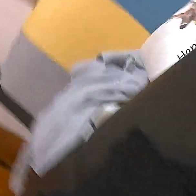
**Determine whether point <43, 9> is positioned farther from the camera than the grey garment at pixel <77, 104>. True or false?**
true

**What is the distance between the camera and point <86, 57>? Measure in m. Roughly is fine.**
0.87 m, roughly.

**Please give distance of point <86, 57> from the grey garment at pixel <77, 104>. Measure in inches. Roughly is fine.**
About 10 in, straight-line.

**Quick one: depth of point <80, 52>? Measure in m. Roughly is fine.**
It's about 0.87 m away.

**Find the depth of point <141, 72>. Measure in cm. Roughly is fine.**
70 cm, roughly.

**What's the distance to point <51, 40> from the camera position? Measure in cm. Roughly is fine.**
About 88 cm.

